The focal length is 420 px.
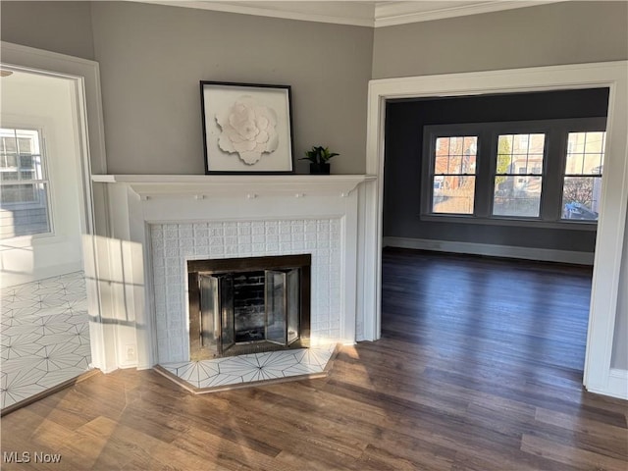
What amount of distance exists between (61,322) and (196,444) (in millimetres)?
2586

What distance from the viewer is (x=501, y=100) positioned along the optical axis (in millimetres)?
6785

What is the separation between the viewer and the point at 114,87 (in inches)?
114

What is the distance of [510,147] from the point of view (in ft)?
22.5

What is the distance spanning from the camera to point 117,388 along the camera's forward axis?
289cm

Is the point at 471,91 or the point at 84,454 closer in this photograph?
the point at 84,454

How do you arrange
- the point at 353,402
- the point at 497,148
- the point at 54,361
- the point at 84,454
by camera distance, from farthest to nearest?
the point at 497,148, the point at 54,361, the point at 353,402, the point at 84,454

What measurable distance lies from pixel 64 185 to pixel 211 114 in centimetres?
376

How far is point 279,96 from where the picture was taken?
319cm

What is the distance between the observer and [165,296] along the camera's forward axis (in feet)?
10.3

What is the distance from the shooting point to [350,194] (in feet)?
11.2

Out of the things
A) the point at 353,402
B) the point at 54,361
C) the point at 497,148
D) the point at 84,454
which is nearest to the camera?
the point at 84,454

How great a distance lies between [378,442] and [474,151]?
5.92m

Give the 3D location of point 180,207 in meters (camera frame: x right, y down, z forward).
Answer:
(-0.95, -0.20, 3.02)

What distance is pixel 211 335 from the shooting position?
10.8 ft

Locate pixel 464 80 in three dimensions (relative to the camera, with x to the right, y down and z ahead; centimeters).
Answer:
(110, -113, 309)

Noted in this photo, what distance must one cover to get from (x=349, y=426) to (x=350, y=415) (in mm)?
110

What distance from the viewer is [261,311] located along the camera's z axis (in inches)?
135

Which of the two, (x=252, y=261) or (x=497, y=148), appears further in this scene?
(x=497, y=148)

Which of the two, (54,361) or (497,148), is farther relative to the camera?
(497,148)

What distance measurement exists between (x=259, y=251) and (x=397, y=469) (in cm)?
180

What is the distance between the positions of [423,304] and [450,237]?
3.16m

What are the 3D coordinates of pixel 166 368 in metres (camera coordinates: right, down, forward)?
(-1.09, 0.98, 3.13)
